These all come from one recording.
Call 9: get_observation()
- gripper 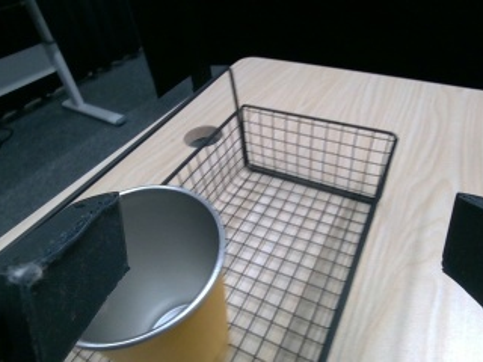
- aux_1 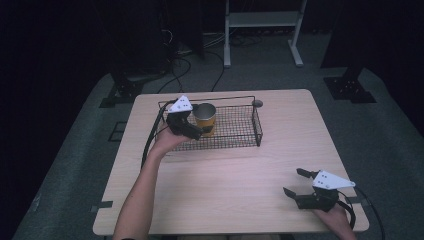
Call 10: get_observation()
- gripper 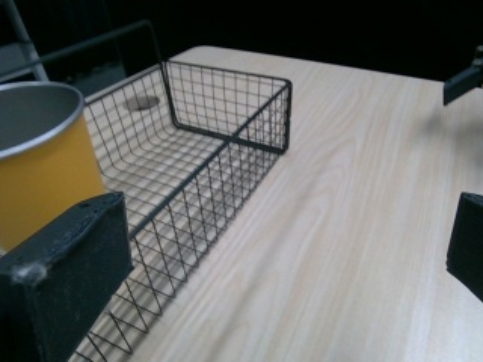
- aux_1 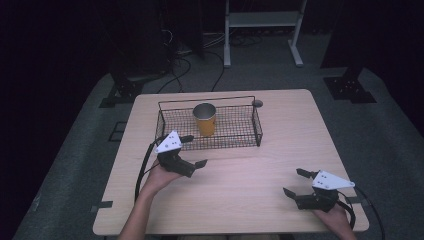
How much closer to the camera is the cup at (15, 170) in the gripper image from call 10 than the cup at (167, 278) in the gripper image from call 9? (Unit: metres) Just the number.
0.074
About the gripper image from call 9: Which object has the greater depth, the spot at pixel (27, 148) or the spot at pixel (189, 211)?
spot at pixel (27, 148)
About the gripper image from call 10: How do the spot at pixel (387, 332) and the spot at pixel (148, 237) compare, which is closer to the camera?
spot at pixel (387, 332)
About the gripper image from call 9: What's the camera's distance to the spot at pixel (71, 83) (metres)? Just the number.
1.784
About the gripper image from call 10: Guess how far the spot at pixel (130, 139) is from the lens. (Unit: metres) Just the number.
0.377
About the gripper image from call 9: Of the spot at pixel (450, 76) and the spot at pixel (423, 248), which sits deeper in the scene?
spot at pixel (450, 76)
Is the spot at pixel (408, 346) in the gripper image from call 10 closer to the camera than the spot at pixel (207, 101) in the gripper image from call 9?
Yes.
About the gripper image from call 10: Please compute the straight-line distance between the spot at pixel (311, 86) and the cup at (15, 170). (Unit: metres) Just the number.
0.401
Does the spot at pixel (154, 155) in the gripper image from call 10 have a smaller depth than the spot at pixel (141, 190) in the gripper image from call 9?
No.
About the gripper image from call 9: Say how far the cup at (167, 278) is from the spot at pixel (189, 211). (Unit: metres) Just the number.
0.072
